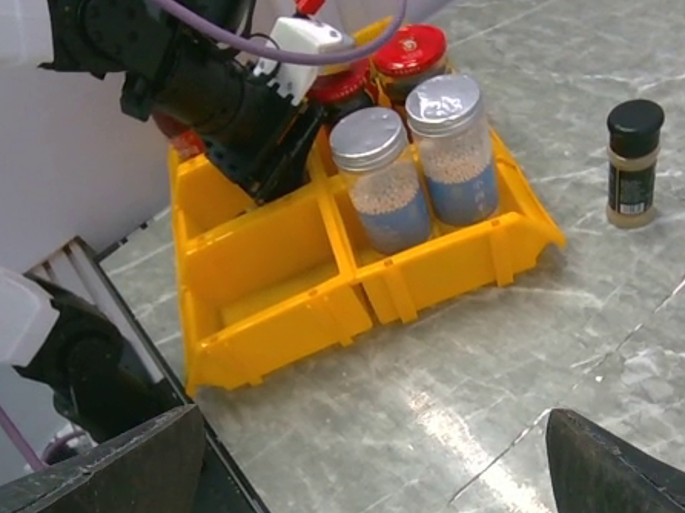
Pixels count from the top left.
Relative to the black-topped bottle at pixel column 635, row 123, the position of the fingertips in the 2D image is lower.
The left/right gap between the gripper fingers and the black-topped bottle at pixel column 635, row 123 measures 18 centimeters right.
